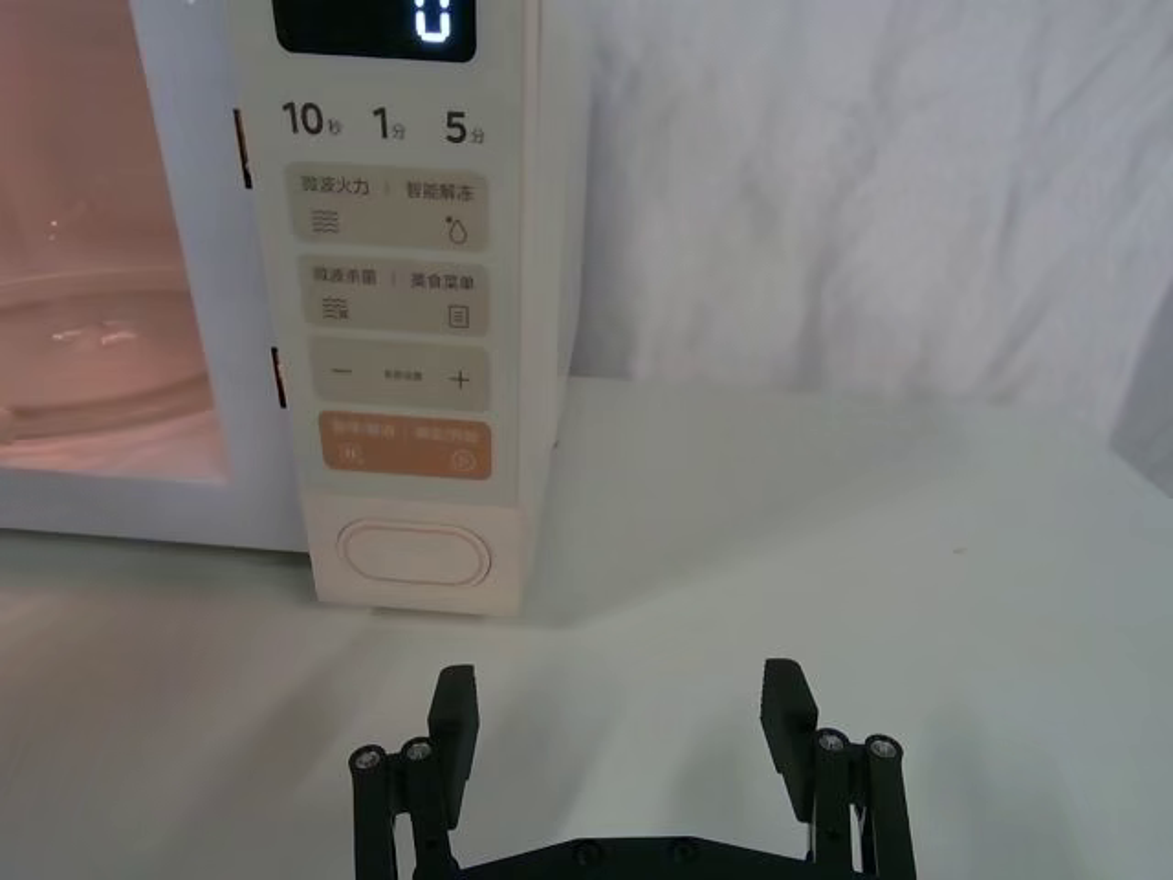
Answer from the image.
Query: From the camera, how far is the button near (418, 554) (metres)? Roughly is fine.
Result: around 0.27 m
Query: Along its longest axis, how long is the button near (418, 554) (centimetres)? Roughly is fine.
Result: around 6 cm
